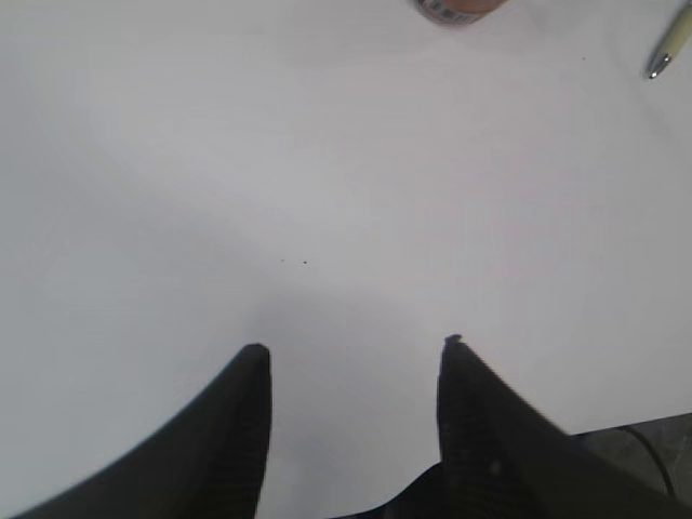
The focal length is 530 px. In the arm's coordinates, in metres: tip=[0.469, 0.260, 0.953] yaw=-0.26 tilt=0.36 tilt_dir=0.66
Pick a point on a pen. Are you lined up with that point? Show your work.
Pen: pixel (681, 29)
Where the gripper would land: (279, 272)
Offset right in the picture ≈ 0.252 m
Offset up in the picture ≈ 0.148 m
Picture right, in the arm's axes = (cos(yaw), sin(yaw)) = (cos(-0.26), sin(-0.26)) = (0.966, -0.257)
Picture up, in the arm's axes = (-sin(yaw), cos(yaw)) = (0.257, 0.966)
Move = offset right · picture right + offset up · picture up = 0.252 · (0.966, -0.257) + 0.148 · (0.257, 0.966) = (0.281, 0.078) m
Goal = tip + move = (0.469, 0.260) + (0.281, 0.078) = (0.750, 0.338) m
Length of the move = √(0.281² + 0.078²) = 0.292 m
Lined up (within 0.02 m)? 0.292 ≥ 0.02, so no
